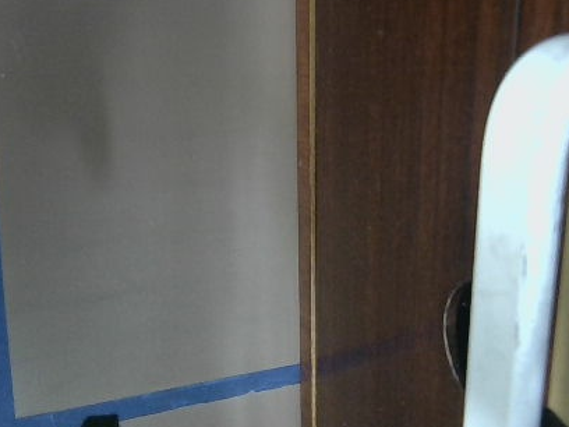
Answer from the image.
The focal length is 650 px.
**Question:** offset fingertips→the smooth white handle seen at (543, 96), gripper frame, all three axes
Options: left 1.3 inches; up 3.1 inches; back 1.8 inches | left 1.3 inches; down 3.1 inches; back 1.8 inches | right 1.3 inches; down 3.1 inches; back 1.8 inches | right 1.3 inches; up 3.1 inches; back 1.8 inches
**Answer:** right 1.3 inches; up 3.1 inches; back 1.8 inches

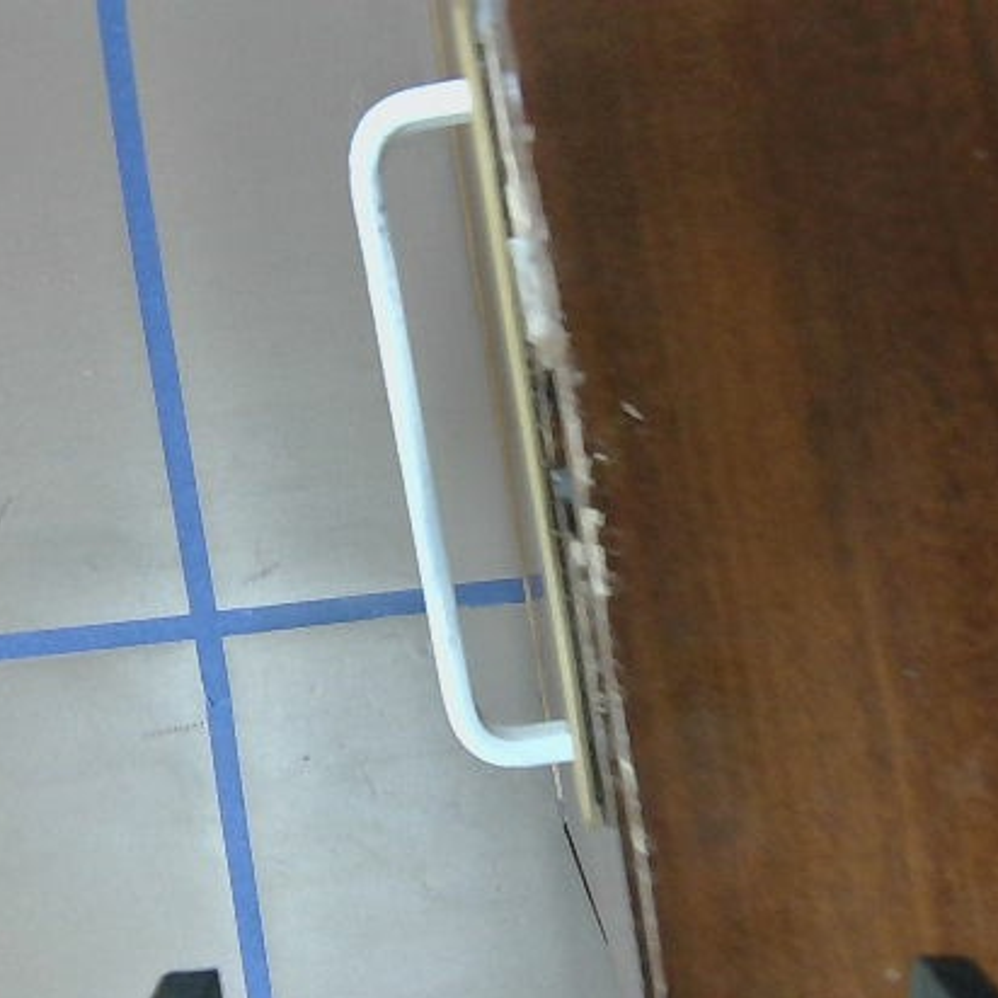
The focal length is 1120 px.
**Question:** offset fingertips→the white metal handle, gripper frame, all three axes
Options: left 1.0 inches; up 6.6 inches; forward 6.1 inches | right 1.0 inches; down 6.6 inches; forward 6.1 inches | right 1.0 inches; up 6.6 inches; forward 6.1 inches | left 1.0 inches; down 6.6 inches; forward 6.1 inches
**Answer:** left 1.0 inches; up 6.6 inches; forward 6.1 inches

